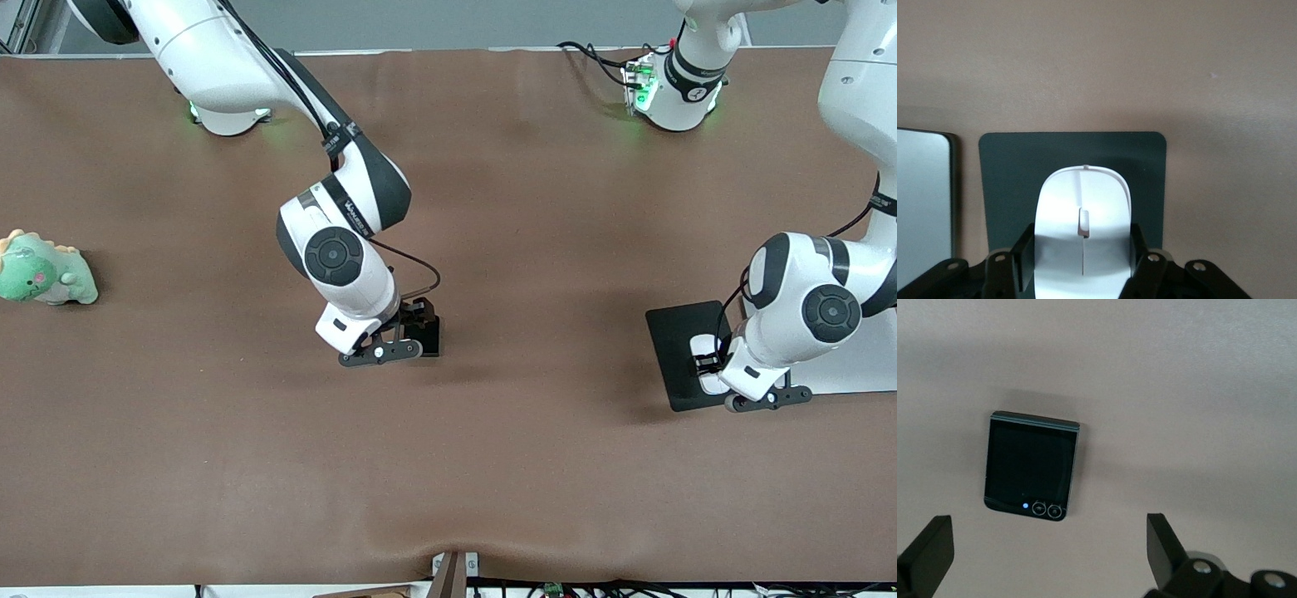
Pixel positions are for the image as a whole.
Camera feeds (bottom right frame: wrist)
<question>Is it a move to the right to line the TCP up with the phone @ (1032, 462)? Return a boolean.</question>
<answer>False</answer>
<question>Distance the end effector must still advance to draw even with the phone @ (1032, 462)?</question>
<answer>9.9 centimetres</answer>
